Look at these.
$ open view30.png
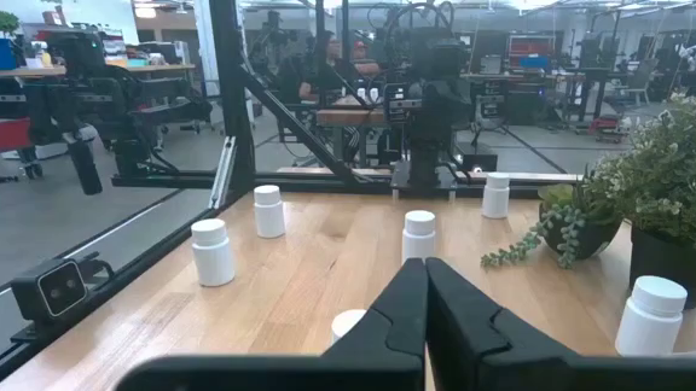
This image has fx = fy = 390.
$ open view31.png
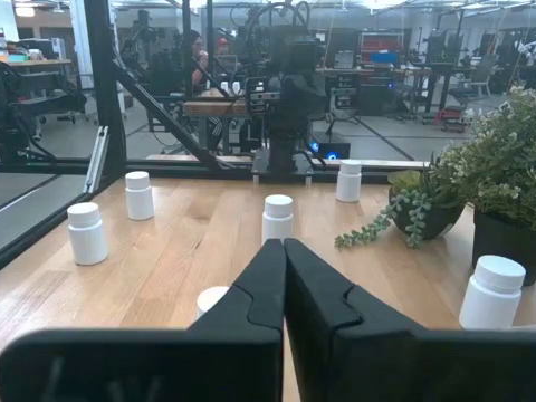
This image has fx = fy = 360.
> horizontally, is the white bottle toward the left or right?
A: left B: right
B
